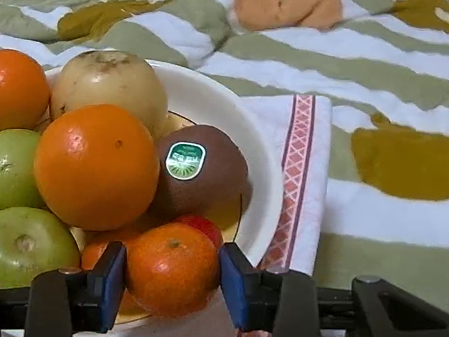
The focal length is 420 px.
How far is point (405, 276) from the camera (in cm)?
33.2
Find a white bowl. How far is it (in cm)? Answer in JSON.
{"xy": [260, 182], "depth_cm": 22.6}
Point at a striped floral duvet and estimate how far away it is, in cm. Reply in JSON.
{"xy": [333, 32], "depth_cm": 71.0}
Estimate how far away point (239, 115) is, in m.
0.257
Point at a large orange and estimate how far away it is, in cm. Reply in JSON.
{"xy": [97, 167], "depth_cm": 17.8}
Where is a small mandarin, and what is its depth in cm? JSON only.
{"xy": [173, 271], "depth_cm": 12.9}
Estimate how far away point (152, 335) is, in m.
0.151
